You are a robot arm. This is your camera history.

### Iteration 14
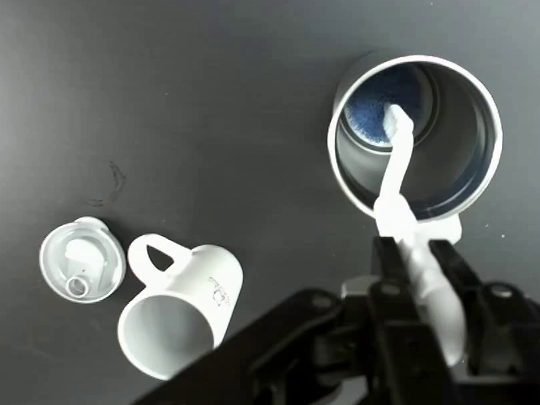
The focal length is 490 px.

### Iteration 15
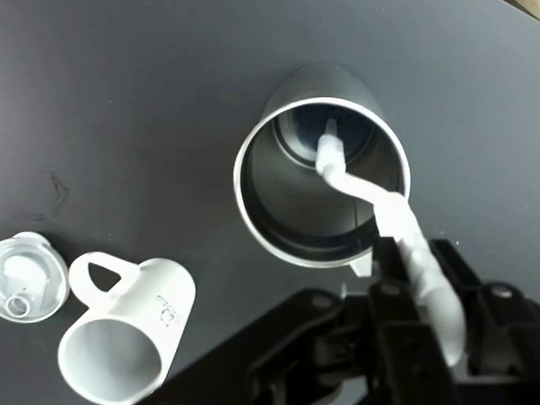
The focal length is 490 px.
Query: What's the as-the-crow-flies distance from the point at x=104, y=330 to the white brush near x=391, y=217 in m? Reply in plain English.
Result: About 0.344 m.
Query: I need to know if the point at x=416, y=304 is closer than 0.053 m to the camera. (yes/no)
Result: No
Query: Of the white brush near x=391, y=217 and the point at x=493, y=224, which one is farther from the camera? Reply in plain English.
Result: I'd go with the point at x=493, y=224.
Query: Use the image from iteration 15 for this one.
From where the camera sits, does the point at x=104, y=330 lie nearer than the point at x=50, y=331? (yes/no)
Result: Yes
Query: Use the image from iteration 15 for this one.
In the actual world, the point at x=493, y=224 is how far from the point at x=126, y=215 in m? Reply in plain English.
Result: roughly 0.363 m
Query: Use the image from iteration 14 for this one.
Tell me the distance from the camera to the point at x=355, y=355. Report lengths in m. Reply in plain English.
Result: About 0.120 m from the camera.
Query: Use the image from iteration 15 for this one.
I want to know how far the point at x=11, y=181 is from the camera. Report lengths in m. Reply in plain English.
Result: Estimated at 0.501 m.
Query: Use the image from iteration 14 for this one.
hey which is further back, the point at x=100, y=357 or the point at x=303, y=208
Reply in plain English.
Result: That would be the point at x=100, y=357.
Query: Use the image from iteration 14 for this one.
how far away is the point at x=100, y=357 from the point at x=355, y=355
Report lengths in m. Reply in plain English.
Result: Just about 0.538 m.
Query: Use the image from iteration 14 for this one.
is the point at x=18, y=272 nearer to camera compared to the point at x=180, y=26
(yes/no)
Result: No
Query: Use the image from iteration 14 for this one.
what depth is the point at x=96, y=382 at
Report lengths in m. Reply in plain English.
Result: Its depth is about 0.603 m.
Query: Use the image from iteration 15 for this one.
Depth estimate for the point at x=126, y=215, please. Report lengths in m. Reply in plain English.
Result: It's roughly 0.499 m from the lens.
